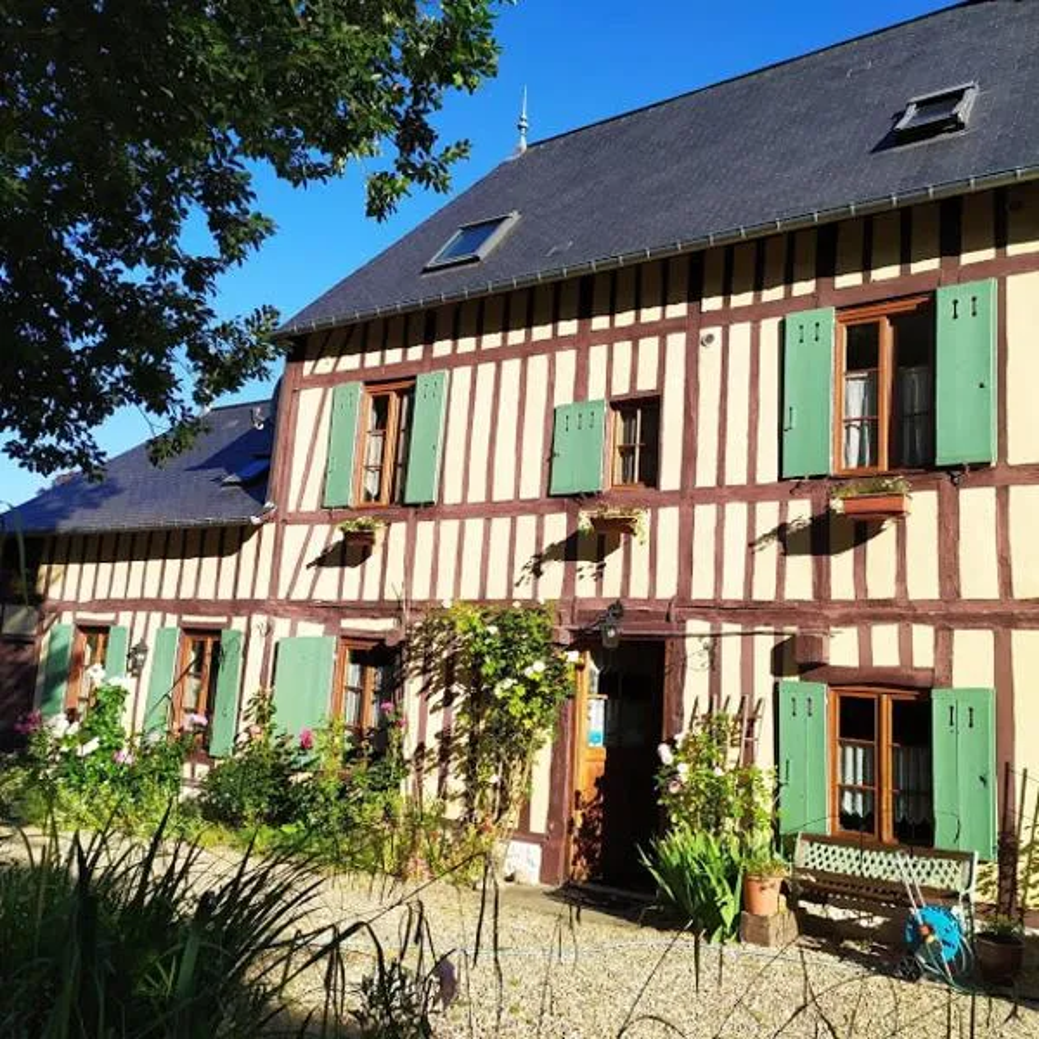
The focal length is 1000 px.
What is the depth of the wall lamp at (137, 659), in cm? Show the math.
Edges: (141, 639), (132, 677)
Physical span ≈ 38.0 cm
Span in the image = √((141 − 132)² + (677 − 639)²) = 39 px
Depth = focal length × physical span ÷ span in the image = 1000 × 38.0 ÷ 39 = 974.4 cm
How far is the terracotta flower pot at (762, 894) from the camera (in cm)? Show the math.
Edges: (762, 876), (762, 917)
Physical span ≈ 23.4 cm
Span in the image = 917 − 876 = 41 px
Depth = focal length × physical span ÷ span in the image = 1000 × 23.4 ÷ 41 = 570.7 cm
